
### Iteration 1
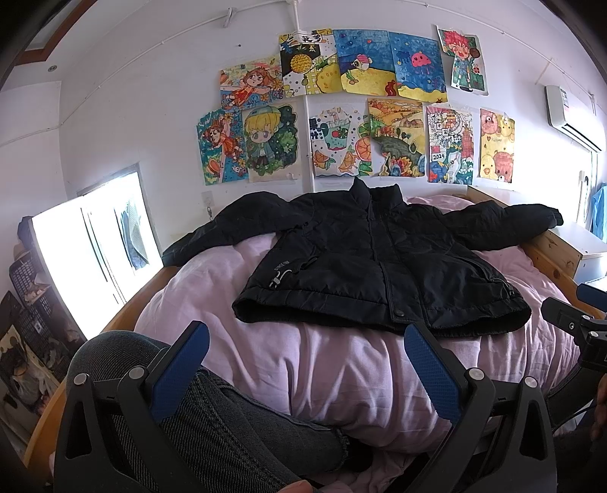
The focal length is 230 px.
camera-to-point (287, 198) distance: 1089mm
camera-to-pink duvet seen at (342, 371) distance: 253mm
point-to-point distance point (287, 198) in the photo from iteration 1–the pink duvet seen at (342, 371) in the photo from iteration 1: 942mm

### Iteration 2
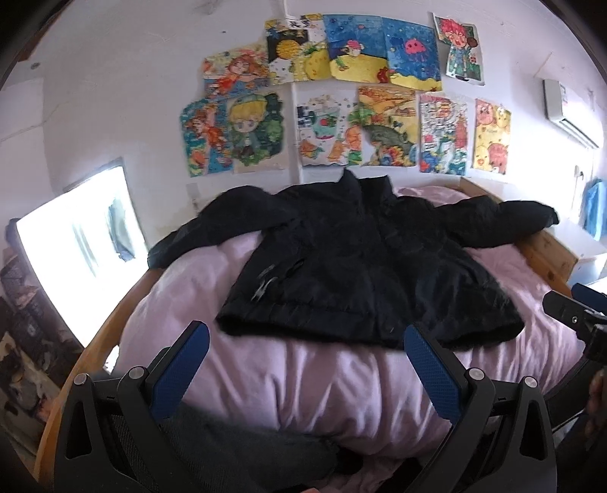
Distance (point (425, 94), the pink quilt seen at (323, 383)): 1134mm
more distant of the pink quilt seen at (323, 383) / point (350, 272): point (350, 272)

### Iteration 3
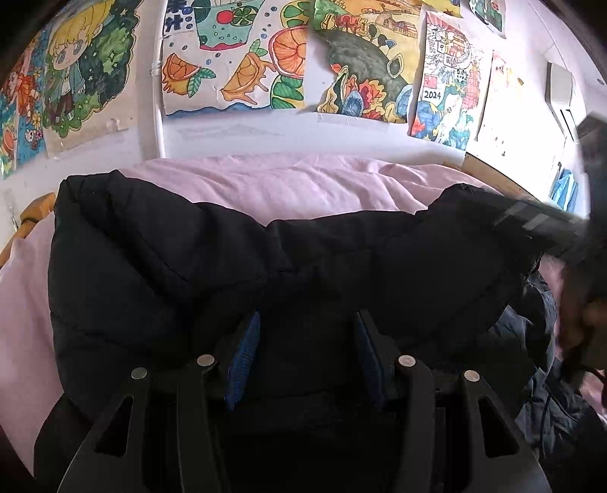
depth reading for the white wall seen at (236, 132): 373mm
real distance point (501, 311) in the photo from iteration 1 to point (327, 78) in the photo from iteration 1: 1062mm
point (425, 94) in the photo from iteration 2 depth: 751mm

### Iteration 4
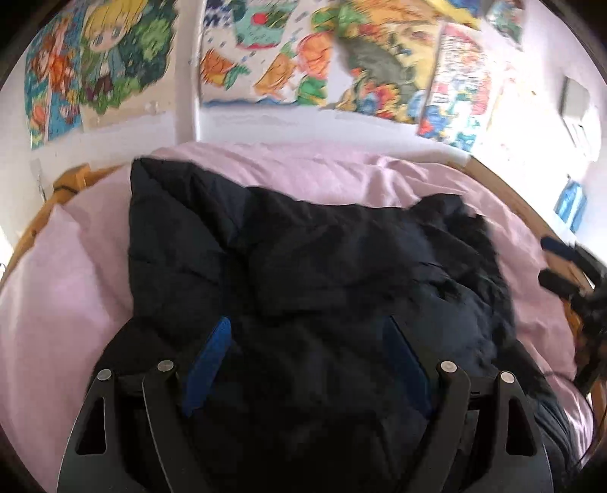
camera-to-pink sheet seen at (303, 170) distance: 349mm
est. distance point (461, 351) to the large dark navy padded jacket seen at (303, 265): 187mm

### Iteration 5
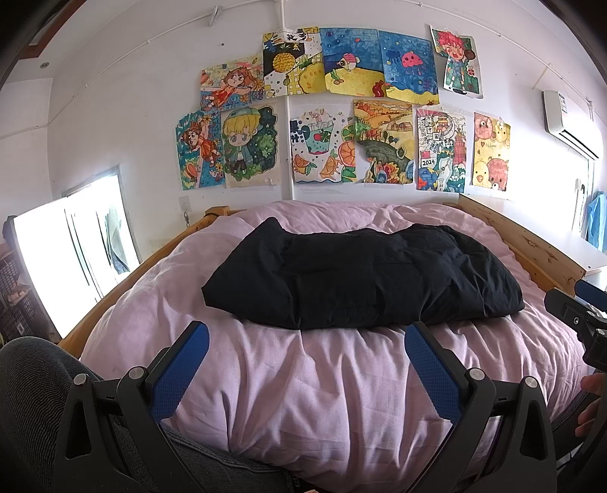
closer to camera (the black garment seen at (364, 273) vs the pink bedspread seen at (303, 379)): the pink bedspread
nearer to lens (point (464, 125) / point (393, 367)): point (393, 367)
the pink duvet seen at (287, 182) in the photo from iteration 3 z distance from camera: 284mm
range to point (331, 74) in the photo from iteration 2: 754mm
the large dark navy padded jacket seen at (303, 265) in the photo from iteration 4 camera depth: 189mm
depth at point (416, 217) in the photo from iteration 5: 754mm
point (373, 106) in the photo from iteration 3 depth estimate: 410mm
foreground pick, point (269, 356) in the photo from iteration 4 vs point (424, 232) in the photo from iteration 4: point (269, 356) in the photo from iteration 4
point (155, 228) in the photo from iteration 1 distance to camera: 1303mm
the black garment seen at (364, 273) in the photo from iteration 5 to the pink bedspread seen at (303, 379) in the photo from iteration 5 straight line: 153mm
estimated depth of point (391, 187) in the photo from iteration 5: 916mm
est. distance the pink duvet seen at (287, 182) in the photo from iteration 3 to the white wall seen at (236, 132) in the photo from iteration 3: 193mm
